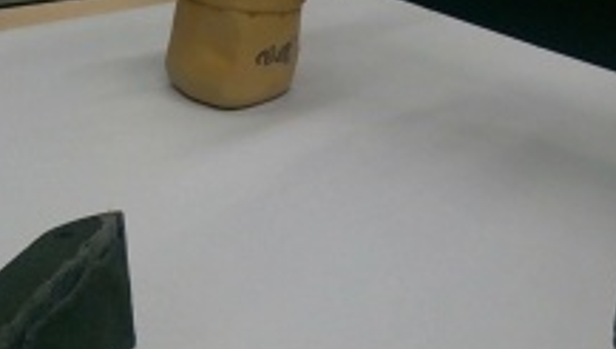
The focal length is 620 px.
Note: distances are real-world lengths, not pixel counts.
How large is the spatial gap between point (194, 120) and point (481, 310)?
7.68 inches

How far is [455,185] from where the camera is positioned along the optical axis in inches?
13.47

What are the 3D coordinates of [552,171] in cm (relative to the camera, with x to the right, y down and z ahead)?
(15.1, -0.2, 37.7)

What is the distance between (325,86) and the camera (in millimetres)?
433

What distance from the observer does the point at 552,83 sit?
51.5 centimetres

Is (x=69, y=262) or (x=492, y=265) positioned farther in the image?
(x=492, y=265)

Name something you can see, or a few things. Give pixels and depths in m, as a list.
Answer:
- cup (237, 43): 0.358 m

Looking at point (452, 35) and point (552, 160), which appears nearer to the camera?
point (552, 160)

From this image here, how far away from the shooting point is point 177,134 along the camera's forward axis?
0.342 metres

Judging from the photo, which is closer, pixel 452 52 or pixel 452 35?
pixel 452 52

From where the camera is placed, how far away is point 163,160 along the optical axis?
0.317 m

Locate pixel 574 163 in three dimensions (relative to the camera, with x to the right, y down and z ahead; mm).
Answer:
(171, -7, 392)

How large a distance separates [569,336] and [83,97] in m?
0.286

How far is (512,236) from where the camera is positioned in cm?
30.7

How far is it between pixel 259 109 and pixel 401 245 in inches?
5.69

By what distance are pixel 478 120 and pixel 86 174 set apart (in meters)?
0.262

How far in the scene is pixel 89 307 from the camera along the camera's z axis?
0.081 meters

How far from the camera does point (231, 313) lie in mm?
230
